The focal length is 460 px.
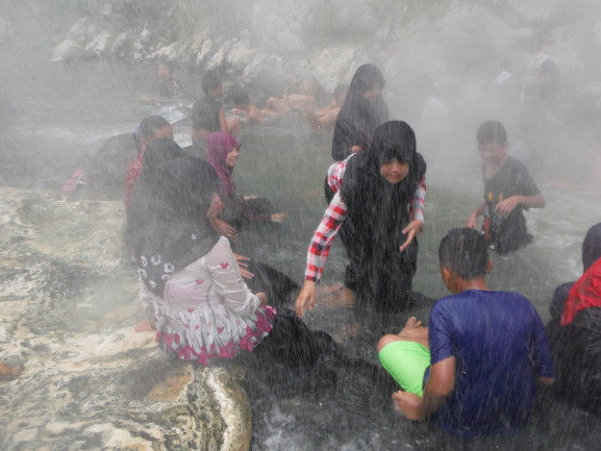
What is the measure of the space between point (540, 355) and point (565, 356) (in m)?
0.50

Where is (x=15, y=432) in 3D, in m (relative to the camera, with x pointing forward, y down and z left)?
(2.37, 1.01, 1.39)

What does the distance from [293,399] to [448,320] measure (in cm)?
117

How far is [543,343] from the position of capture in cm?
211

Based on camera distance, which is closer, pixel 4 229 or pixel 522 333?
pixel 522 333

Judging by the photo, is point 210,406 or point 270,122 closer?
point 210,406

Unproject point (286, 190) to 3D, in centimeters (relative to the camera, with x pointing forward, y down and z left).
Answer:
(674, -53, 19)

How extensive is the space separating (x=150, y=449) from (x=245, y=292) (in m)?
0.90

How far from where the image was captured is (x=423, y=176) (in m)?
3.30

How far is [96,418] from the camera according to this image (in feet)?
8.01

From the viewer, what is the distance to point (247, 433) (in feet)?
8.11

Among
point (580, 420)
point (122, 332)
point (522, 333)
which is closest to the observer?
point (522, 333)

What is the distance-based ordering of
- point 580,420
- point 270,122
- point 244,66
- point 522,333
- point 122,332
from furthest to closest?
point 244,66, point 270,122, point 122,332, point 580,420, point 522,333

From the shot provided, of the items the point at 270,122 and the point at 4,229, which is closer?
the point at 4,229

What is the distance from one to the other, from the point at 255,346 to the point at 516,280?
117 inches

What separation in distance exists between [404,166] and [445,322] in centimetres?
124

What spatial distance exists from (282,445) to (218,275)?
966mm

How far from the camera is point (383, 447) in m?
2.44

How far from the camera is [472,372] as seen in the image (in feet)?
6.87

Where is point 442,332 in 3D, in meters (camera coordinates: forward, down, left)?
(2.05, 0.49, -0.65)

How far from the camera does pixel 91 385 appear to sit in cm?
270

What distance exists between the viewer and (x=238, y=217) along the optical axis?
5.12m

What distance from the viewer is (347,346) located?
10.9ft
